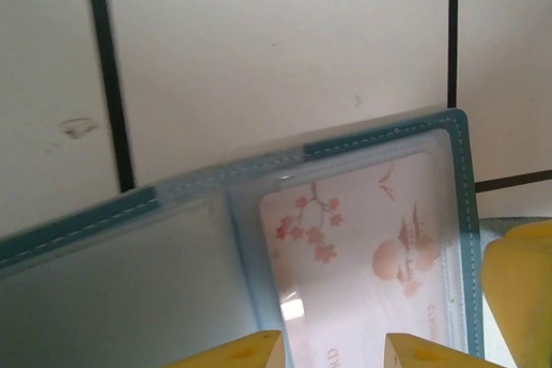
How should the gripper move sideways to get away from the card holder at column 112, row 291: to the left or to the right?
right
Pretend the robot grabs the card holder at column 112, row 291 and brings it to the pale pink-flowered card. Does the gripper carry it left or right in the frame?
right
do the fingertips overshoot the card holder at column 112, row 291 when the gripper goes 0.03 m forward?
Yes.
